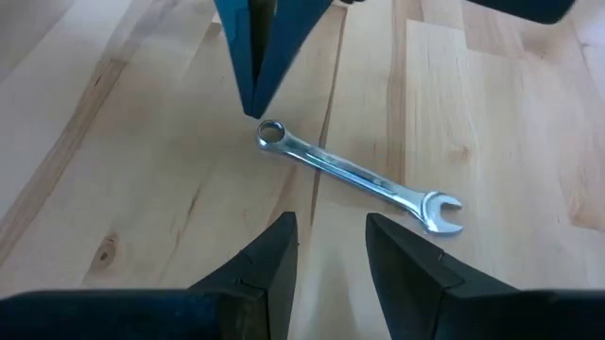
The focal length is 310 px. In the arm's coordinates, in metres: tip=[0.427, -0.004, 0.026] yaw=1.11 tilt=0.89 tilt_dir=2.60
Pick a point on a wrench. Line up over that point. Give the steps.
Wrench: at (359, 176)
Where the gripper would land: (321, 250)
Gap right in the image ≈ 0.019 m
Gap up in the image ≈ 0.038 m
Image right, in the arm's axes = (cos(yaw), sin(yaw)) = (cos(1.11), sin(1.11)) = (0.445, 0.896)
Image up, in the arm's axes = (-sin(yaw), cos(yaw)) = (-0.896, 0.445)
Move = gap right × image right + gap up × image up = 0.019 × (0.445, 0.896) + 0.038 × (-0.896, 0.445) = (-0.026, 0.034) m
Target = tip + move = (0.427, -0.004) + (-0.026, 0.034) = (0.401, 0.030) m
Distance to move = √((-0.026)² + 0.034²) = 0.043 m
Lined up before moving (within 0.02 m)? 0.043 ≥ 0.02, so no
